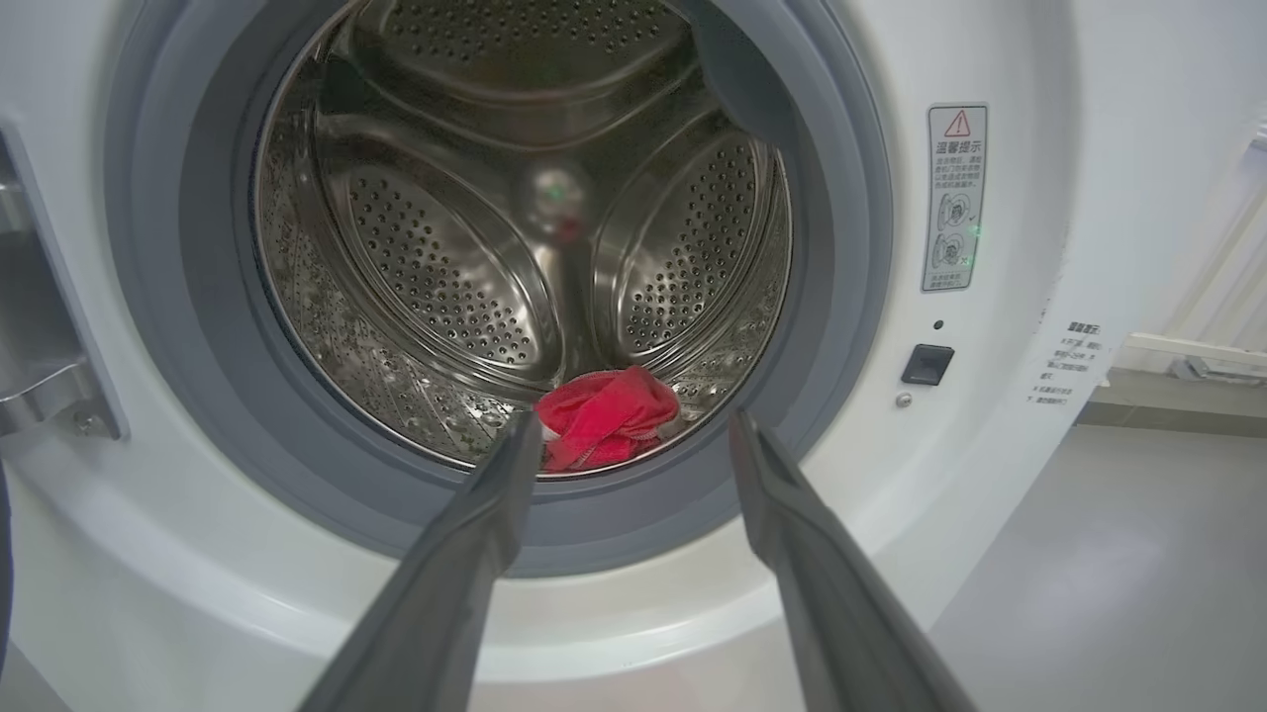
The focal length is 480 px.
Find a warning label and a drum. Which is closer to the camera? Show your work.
Warning label: at (955, 198), depth ≈ 20.0 cm
Drum: at (446, 247), depth ≈ 50.7 cm
Comparison: 20.0 < 50.7
Closer to the camera: warning label
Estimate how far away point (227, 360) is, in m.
0.21
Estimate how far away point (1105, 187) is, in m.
0.19
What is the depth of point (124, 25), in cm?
14.0
